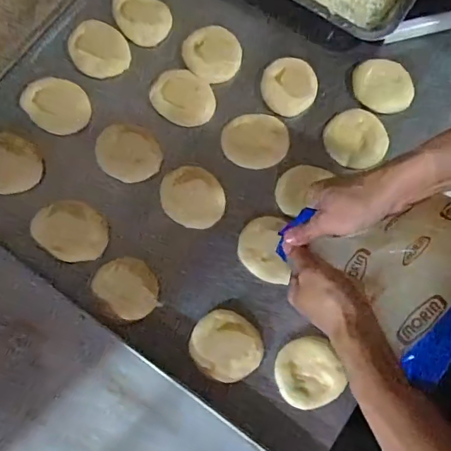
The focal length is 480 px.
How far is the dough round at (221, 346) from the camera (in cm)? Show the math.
Endpoints: (188, 346), (263, 346)
Actual span ≈ 8.1 cm
Apparent span = 263 - 188 = 75 px
Depth = focal length · actual span / apparent span = 480 · 8.1 / 75 = 51.8 cm
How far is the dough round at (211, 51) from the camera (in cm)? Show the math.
Endpoints: (181, 53), (242, 53)
Actual span ≈ 7.6 cm
Apparent span = 242 - 181 = 61 px
Depth = focal length · actual span / apparent span = 480 · 7.6 / 61 = 59.8 cm
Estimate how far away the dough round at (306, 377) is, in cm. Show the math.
Endpoints: (294, 339), (321, 407)
Actual span ≈ 7.8 cm
Apparent span = √((321 - 294)² + (407 - 339)²) = 73 px
Depth = focal length · actual span / apparent span = 480 · 7.8 / 73 = 51.3 cm
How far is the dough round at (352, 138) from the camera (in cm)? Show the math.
Endpoints: (322, 138), (389, 138)
Actual span ≈ 8.0 cm
Apparent span = 389 - 322 = 67 px
Depth = focal length · actual span / apparent span = 480 · 8.0 / 67 = 57.3 cm
